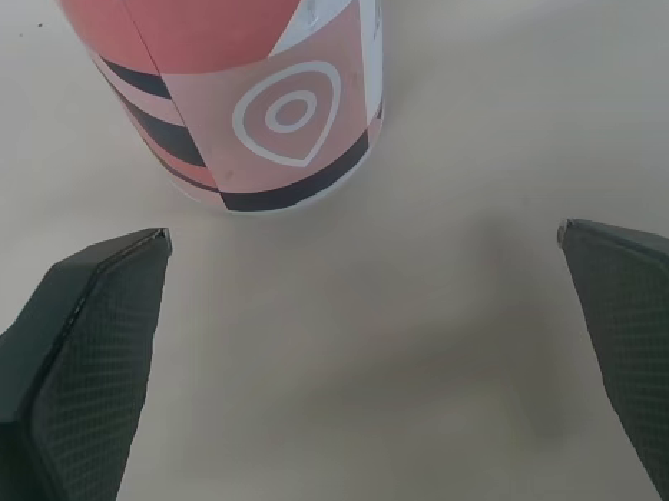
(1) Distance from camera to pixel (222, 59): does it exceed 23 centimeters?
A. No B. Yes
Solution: A. No
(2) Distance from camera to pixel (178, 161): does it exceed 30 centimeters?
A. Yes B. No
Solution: B. No
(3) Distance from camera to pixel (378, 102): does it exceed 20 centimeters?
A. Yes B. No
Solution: B. No
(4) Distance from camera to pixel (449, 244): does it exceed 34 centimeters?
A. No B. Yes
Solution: A. No
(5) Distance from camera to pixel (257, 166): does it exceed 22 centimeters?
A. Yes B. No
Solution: B. No
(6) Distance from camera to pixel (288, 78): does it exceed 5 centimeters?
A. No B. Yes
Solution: B. Yes
